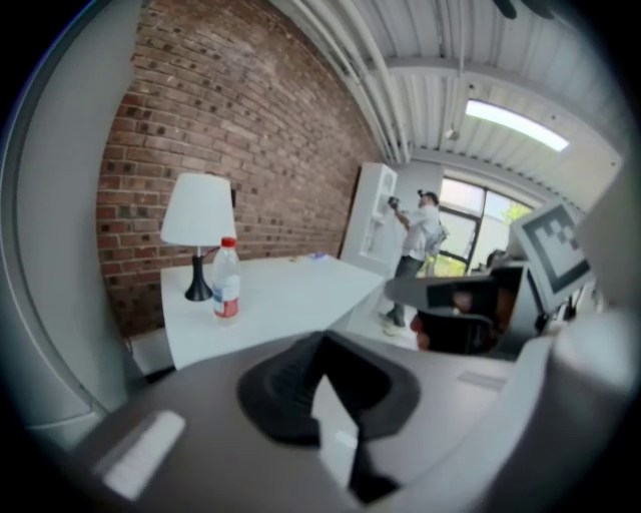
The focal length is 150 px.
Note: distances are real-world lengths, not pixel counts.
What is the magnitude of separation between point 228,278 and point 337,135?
1.51m

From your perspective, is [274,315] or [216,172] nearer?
[274,315]

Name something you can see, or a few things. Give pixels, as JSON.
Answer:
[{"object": "window", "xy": [482, 210]}]

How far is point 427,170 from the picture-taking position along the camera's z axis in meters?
2.32

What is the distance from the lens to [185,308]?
32.6 centimetres

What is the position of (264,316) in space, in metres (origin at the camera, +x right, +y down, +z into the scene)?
(-0.164, 0.179, 0.411)

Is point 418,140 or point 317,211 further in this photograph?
point 418,140

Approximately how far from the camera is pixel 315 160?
1.10m

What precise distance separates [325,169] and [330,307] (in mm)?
1161

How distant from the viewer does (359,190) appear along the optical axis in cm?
173.5

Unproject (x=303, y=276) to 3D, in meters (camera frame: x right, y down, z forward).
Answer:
(-0.088, 0.110, 0.779)

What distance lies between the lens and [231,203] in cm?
37.9

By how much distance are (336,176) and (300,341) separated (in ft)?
5.11

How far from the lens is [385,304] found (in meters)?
2.25

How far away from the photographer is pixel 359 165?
1.71m

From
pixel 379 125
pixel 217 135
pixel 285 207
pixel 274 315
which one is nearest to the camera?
pixel 274 315

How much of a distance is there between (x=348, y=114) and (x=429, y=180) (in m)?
2.09

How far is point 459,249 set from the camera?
235.0 centimetres
